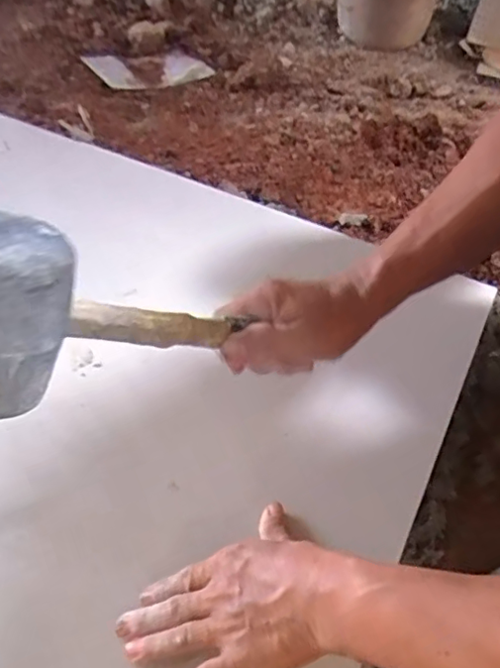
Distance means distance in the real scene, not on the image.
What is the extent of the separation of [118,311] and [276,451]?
250mm

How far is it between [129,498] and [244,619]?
15.4cm

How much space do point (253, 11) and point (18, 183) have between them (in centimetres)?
76.6

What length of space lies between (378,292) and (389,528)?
0.663 feet

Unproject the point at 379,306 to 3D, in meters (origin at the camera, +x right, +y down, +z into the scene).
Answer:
(0.093, -0.019, 0.398)

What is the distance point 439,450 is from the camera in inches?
19.83

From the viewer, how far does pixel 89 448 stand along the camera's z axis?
48.9 centimetres

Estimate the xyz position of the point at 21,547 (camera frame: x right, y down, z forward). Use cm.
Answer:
(-17.5, 16.4, 43.9)

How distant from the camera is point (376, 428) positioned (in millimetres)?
521

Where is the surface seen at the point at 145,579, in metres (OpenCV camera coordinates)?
(-0.079, 0.185, 0.427)

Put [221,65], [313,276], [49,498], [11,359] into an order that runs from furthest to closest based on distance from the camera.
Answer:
[221,65] → [313,276] → [49,498] → [11,359]

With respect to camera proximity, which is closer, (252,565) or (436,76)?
(252,565)

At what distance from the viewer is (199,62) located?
104.1 cm

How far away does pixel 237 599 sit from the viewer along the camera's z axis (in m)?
0.359

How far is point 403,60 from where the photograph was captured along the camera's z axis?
1.129 m

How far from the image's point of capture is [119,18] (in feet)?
3.726

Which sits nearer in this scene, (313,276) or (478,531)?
(478,531)

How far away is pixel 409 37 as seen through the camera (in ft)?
3.680

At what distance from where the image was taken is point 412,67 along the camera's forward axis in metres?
1.110

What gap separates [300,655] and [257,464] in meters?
0.178

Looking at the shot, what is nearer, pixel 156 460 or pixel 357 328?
pixel 357 328

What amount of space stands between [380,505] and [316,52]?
3.202 ft

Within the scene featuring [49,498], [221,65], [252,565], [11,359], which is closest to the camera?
[11,359]
